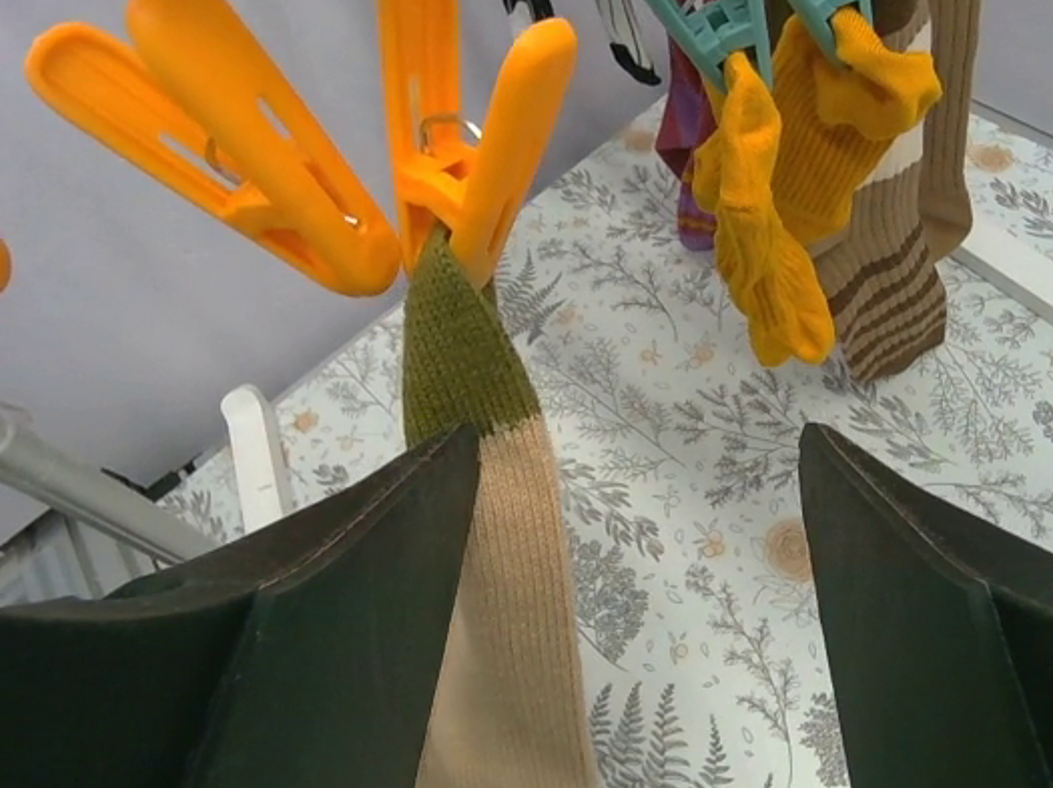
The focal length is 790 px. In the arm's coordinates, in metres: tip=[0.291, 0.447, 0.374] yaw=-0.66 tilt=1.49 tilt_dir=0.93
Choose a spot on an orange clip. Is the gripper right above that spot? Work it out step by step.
Orange clip: pixel (193, 103)
Going straight down, the gripper lands at: (785, 738)
Gap right in the image ≈ -0.041 m
Gap up in the image ≈ 0.014 m
Image right, in the arm's axes = (cos(yaw), sin(yaw)) = (cos(-0.66), sin(-0.66)) = (0.790, -0.613)
Image up, in the arm's axes = (-sin(yaw), cos(yaw)) = (0.613, 0.790)
Move = gap right · image right + gap up · image up = -0.041 · (0.790, -0.613) + 0.014 · (0.613, 0.790) = (-0.024, 0.036) m
New position = tip + move = (0.291, 0.447) + (-0.024, 0.036) = (0.267, 0.483) m
Distance to move = √((-0.024)² + 0.036²) = 0.043 m
Lined up (within 0.02 m)? 0.043 ≥ 0.02, so no
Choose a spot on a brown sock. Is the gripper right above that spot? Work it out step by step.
Brown sock: pixel (875, 269)
Going straight down, the gripper lands at: (785, 738)
Gap right in the image ≈ 0.079 m
Gap up in the image ≈ 0.210 m
Image right, in the arm's axes = (cos(yaw), sin(yaw)) = (cos(-0.66), sin(-0.66)) = (0.790, -0.613)
Image up, in the arm's axes = (-sin(yaw), cos(yaw)) = (0.613, 0.790)
Move = gap right · image right + gap up · image up = 0.079 · (0.790, -0.613) + 0.210 · (0.613, 0.790) = (0.191, 0.117) m
New position = tip + move = (0.291, 0.447) + (0.191, 0.117) = (0.482, 0.564) m
Distance to move = √(0.191² + 0.117²) = 0.224 m
Lined up (within 0.02 m)? 0.224 ≥ 0.02, so no
